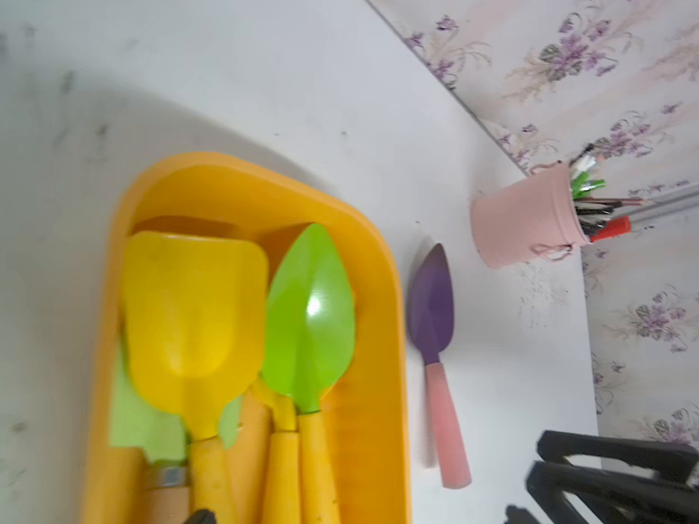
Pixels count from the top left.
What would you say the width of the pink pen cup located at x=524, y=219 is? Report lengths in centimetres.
11.4 centimetres.
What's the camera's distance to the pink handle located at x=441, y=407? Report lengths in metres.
0.347 metres.
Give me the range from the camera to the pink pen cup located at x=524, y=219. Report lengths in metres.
0.429 metres.
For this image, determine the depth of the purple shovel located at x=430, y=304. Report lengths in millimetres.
378 millimetres.
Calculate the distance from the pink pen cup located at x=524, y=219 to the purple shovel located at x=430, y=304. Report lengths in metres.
0.156 metres.
